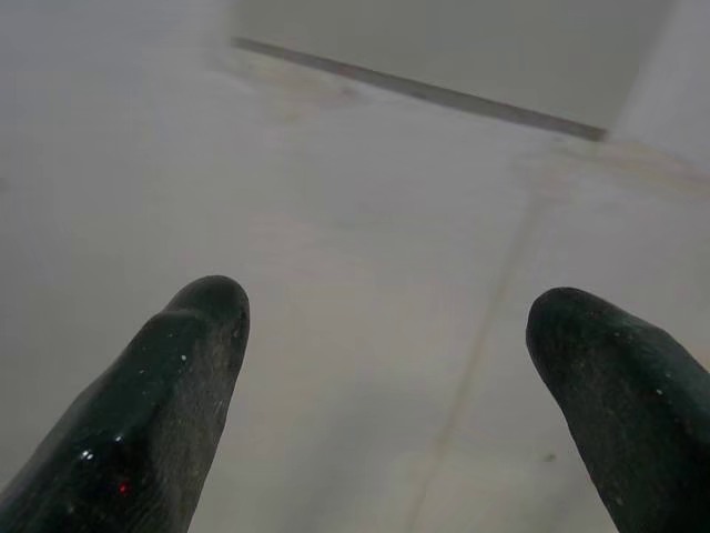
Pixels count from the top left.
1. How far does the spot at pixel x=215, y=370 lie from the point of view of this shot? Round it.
about 8 centimeters
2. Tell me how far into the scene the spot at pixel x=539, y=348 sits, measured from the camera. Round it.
about 10 centimeters
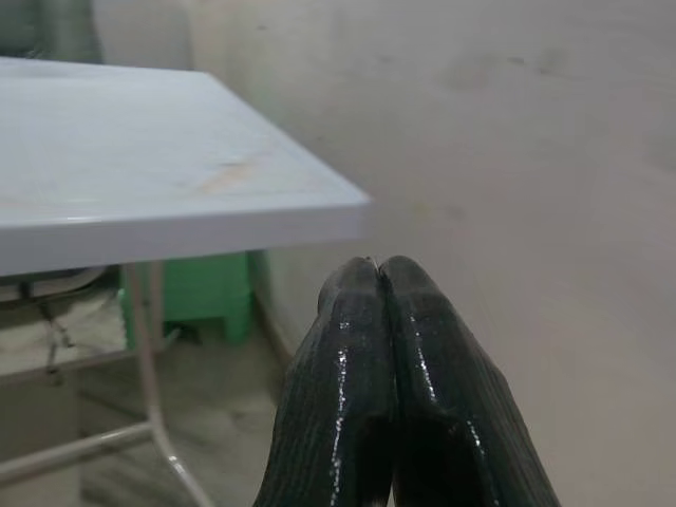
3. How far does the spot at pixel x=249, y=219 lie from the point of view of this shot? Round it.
about 37 centimeters
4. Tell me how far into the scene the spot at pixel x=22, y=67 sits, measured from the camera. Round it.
about 78 centimeters
